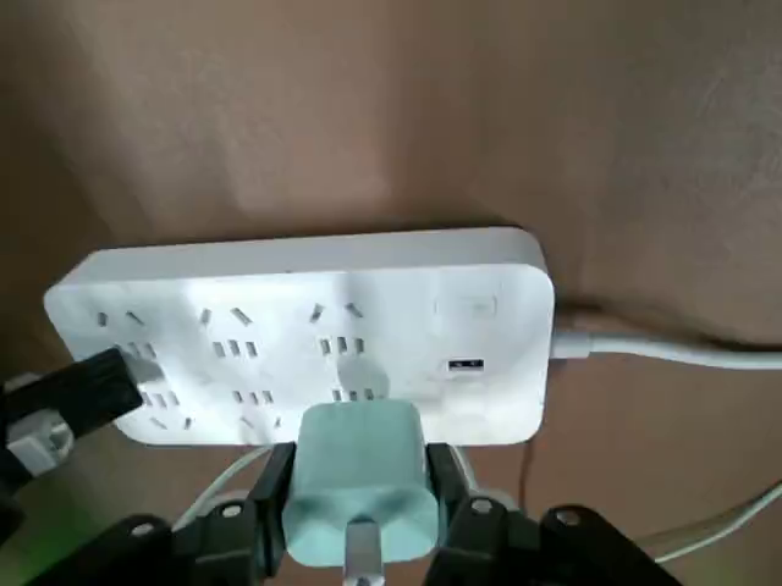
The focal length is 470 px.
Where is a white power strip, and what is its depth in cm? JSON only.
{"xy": [428, 287], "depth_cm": 15.4}
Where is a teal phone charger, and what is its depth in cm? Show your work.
Pixel: (361, 490)
Edges: (289, 487), (428, 477)
Size in pixels = √((428 - 289)² + (487 - 477)²) = 139 px
Real size ≈ 3.8 cm
Depth = focal length · real size / size in pixels = 470 · 3.8 / 139 = 12.8 cm
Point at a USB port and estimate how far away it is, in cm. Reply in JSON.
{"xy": [466, 365], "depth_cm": 17.1}
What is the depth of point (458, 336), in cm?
16.4
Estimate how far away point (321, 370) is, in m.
0.178
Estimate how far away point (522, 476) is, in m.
0.252
